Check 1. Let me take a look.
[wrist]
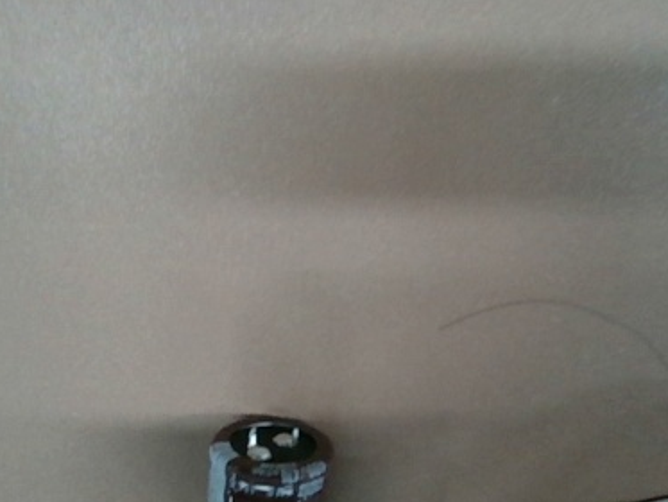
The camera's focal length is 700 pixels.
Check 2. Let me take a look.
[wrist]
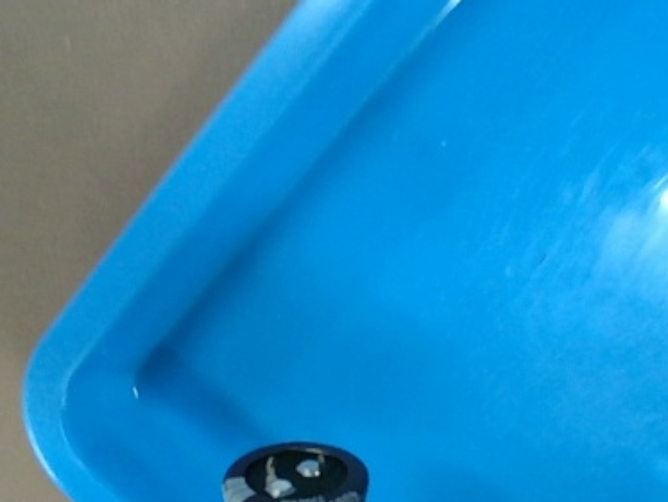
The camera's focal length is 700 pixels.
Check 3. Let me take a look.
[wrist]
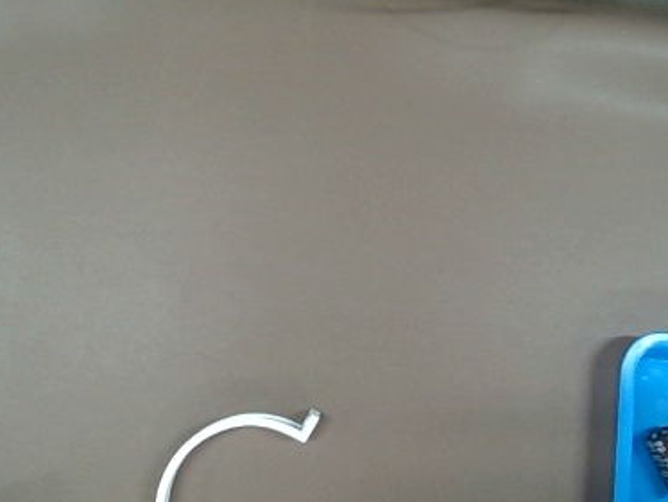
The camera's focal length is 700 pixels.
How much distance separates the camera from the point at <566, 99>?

66 cm

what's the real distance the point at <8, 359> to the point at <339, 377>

29 cm

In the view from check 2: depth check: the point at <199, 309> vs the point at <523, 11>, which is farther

the point at <199, 309>

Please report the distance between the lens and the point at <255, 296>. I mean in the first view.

18 cm

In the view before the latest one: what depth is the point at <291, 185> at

21 cm

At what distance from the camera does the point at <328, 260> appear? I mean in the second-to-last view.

21 cm

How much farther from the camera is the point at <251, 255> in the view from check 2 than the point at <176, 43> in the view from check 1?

5 cm

